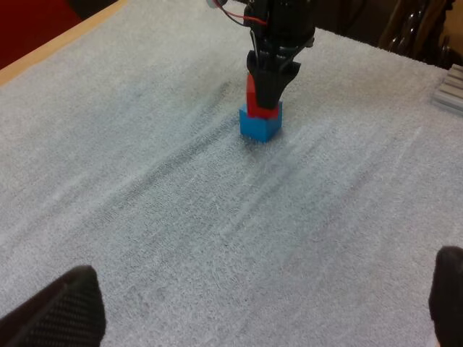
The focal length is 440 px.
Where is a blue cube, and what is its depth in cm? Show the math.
Pixel: (259, 129)
Opposite edges: (240, 123), (281, 121)
Apparent size = √((281 - 240)² + (123 - 121)²) = 41 px
Physical size ≈ 5.2 cm
Distance from the camera = focal length · physical size / apparent size = 440 · 5.2 / 41 = 55.8 cm
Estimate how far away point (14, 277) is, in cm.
43.9
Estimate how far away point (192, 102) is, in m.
0.609
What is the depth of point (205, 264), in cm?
43.7
